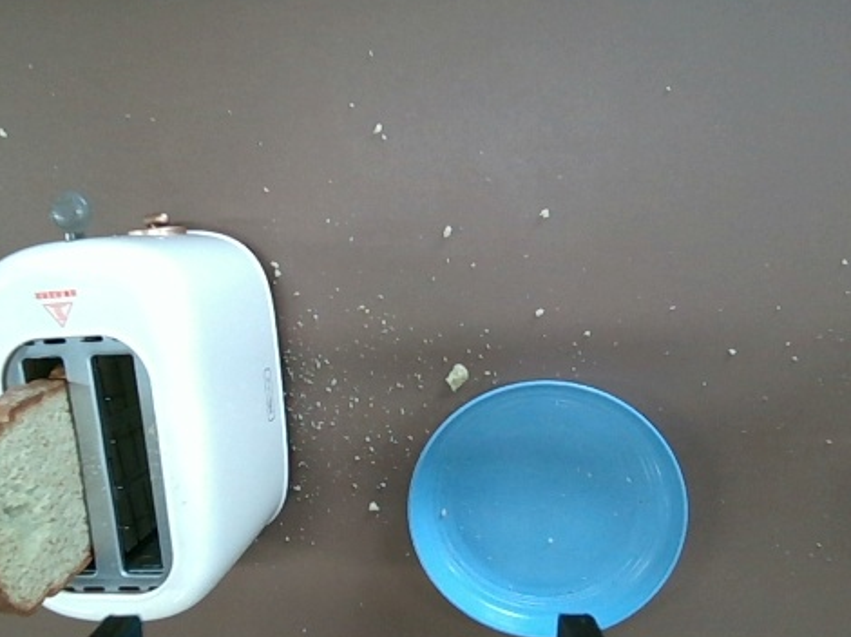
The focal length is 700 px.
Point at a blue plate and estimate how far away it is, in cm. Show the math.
Position in the image: (549, 502)
Edges: (411, 535), (683, 481)
Apparent size = sqrt((683 - 411)^2 + (535 - 481)^2) = 277 px
Physical size ≈ 19.7 cm
Distance from the camera = focal length * physical size / apparent size = 700 * 19.7 / 277 = 49.8 cm
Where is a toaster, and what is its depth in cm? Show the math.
Position in the image: (151, 315)
Edges: (108, 238), (168, 614)
Apparent size = sqrt((168 - 108)^2 + (614 - 238)^2) = 381 px
Physical size ≈ 21.3 cm
Distance from the camera = focal length * physical size / apparent size = 700 * 21.3 / 381 = 39.1 cm
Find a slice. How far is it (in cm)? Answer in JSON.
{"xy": [15, 518], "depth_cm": 34.3}
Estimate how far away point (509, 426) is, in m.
0.509
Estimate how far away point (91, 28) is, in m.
0.502
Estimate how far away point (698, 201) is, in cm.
47.3
